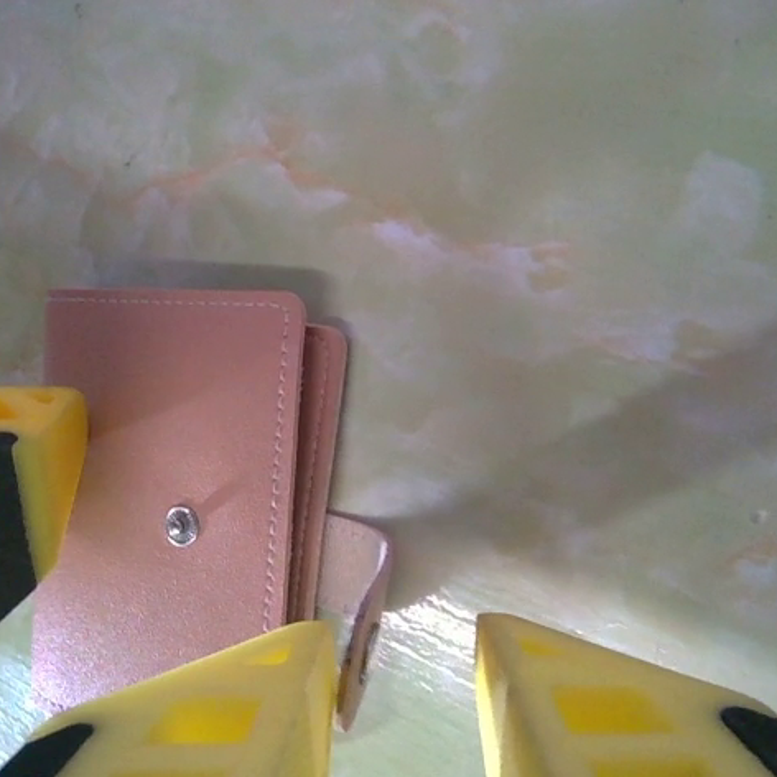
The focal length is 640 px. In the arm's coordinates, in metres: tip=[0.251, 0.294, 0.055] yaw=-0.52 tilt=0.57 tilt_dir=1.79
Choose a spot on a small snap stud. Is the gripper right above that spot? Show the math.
Small snap stud: at (185, 524)
Where the gripper would land: (482, 567)
Error right in the picture ≈ -0.065 m
Error up in the picture ≈ 0.008 m
Picture right, in the arm's axes = (cos(yaw), sin(yaw)) = (cos(-0.52), sin(-0.52)) = (0.868, -0.497)
Picture up, in the arm's axes = (-sin(yaw), cos(yaw)) = (0.497, 0.868)
Move = error right × picture right + error up × picture up = -0.065 × (0.868, -0.497) + 0.008 × (0.497, 0.868) = (-0.052, 0.039) m
Goal = tip + move = (0.251, 0.294) + (-0.052, 0.039) = (0.199, 0.333) m
Length of the move = √((-0.052)² + 0.039²) = 0.065 m
Lined up (within 0.02 m)? 0.065 ≥ 0.02, so no
